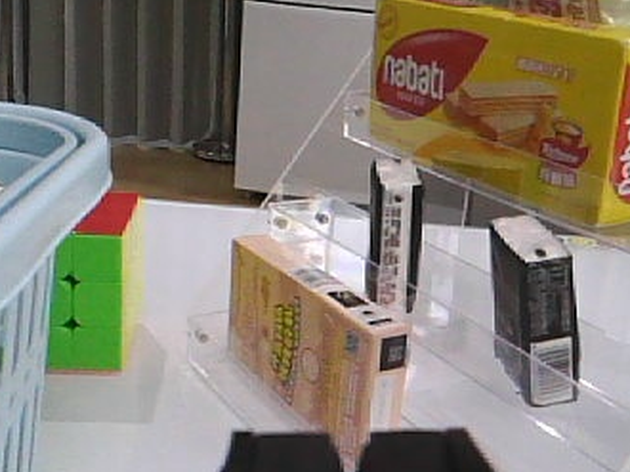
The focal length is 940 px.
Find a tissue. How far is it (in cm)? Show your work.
Location: (531, 304)
Opposite edges: (531, 216), (539, 405)
Size in the image = sqrt((539 - 531)^2 + (405 - 216)^2) = 189 px
True size: about 8.5 cm
Depth = focal length * true size / size in the image = 940 * 8.5 / 189 = 42.3 cm
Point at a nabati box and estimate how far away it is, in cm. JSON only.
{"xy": [522, 98], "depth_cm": 47.8}
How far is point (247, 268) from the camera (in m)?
0.559
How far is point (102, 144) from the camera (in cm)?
37.5
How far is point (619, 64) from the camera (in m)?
0.426
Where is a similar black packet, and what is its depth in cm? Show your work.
Location: (394, 236)
Opposite edges: (369, 234), (420, 237)
Size in the image = sqrt((420 - 369)^2 + (237 - 234)^2) = 51 px
True size: about 2.8 cm
Depth = focal length * true size / size in the image = 940 * 2.8 / 51 = 51.6 cm
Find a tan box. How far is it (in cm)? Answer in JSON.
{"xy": [302, 346], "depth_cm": 51.3}
